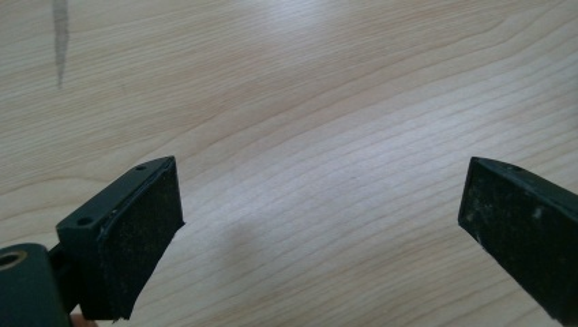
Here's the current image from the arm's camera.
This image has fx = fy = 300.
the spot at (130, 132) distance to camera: 15 cm.
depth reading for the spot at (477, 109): 14 cm.
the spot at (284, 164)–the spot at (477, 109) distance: 10 cm.
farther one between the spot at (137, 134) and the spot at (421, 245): The spot at (137, 134).
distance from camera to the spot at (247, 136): 15 cm.
